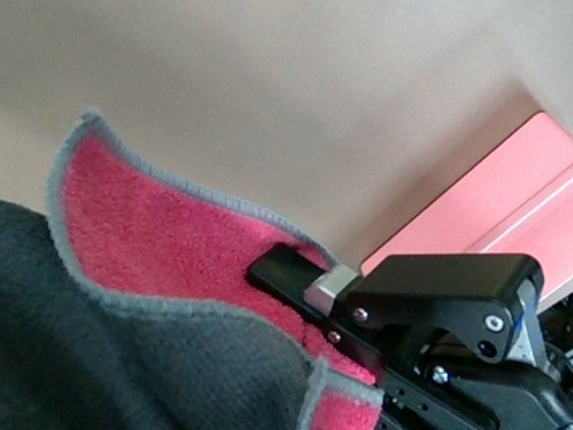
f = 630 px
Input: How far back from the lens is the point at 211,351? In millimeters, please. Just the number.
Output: 166
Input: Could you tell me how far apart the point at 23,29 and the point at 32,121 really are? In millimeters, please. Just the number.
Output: 79
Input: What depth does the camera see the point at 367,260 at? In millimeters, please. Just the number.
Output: 823
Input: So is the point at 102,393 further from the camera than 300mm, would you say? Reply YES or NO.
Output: NO
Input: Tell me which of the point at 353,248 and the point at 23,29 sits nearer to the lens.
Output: point at 23,29
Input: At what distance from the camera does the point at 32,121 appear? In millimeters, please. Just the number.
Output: 498
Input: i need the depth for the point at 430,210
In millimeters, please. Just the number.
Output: 785
